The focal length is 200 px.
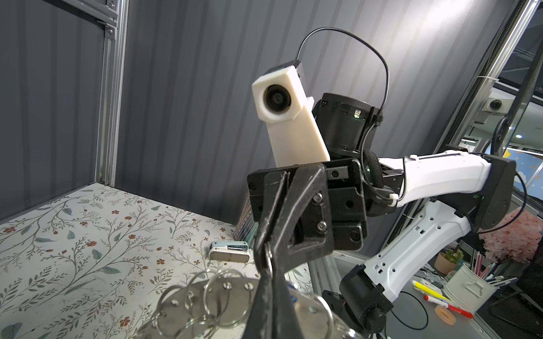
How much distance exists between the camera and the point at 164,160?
26.19 inches

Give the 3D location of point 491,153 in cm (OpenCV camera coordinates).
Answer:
(47.7, -3.4, 43.0)

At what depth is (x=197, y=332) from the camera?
0.328 feet

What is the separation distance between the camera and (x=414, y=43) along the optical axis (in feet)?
1.804

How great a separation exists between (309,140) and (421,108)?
0.618 meters

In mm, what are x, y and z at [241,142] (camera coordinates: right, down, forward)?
(-95, -81, 638)

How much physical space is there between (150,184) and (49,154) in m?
0.253

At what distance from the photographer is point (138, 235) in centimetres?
49.8

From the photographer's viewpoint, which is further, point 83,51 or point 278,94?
point 83,51

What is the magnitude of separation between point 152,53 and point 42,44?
22.0cm

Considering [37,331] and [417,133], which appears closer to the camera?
[37,331]

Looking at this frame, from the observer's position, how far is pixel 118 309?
1.129ft

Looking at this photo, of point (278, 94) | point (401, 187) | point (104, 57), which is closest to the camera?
point (278, 94)

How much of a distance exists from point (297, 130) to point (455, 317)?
2.696 ft

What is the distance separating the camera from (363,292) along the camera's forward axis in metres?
0.381

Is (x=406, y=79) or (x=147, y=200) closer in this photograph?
(x=406, y=79)

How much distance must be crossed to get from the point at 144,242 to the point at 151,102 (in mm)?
387

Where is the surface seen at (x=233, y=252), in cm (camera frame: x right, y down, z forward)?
(-9.7, 20.1, 51.2)

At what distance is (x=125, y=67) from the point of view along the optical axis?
590mm

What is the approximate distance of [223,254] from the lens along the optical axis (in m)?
0.505

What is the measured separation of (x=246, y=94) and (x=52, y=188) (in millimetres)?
571

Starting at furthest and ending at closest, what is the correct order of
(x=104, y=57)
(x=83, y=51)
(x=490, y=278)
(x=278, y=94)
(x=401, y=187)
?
1. (x=490, y=278)
2. (x=104, y=57)
3. (x=83, y=51)
4. (x=401, y=187)
5. (x=278, y=94)

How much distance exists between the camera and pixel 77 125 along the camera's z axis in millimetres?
542
